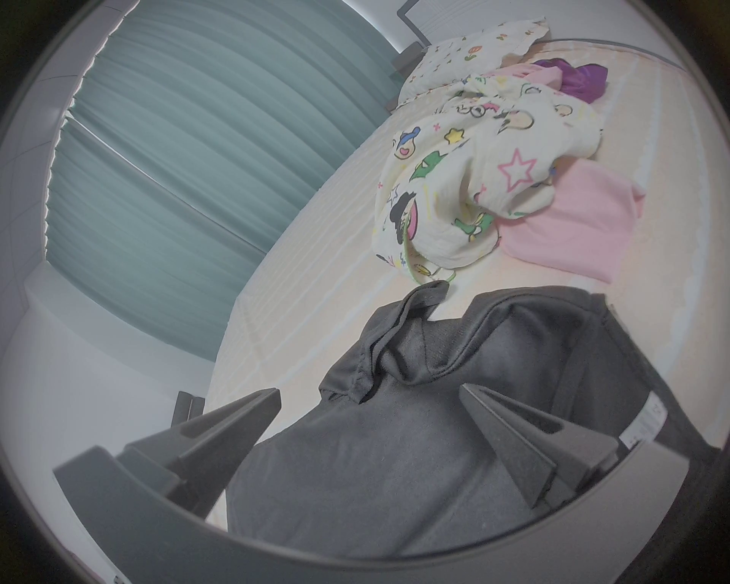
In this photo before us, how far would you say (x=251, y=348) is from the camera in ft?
1.545

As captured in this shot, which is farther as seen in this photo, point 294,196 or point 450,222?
point 294,196

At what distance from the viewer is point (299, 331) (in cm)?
32.0

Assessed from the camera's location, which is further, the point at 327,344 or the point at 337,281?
the point at 337,281

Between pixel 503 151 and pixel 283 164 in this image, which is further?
pixel 283 164

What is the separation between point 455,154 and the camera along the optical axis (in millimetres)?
118

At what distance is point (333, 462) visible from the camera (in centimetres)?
14.5

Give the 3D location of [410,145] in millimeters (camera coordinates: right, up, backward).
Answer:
(50, 161, -181)

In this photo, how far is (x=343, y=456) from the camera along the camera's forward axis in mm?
143

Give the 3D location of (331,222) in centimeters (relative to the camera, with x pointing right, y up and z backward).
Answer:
(-8.6, 18.1, -48.6)

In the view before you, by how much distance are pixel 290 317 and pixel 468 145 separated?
1.248ft

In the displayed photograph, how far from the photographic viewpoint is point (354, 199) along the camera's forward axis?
44.7cm

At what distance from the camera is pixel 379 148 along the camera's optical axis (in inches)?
21.80

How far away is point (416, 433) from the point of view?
11.7 cm

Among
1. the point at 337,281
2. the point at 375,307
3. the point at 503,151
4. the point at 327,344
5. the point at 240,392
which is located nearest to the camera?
the point at 503,151

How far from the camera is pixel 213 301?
154.7cm

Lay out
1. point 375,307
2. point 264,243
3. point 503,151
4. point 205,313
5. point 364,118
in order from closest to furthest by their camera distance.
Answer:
point 503,151 < point 375,307 < point 364,118 < point 264,243 < point 205,313

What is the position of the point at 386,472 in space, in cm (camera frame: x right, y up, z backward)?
(1.6, -13.2, -11.4)

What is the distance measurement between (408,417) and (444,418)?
0.094 ft

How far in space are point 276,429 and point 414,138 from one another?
1.345 feet

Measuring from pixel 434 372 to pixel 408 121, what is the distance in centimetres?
73.4

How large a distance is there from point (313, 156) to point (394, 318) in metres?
1.370

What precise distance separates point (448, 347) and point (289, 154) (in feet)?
4.680
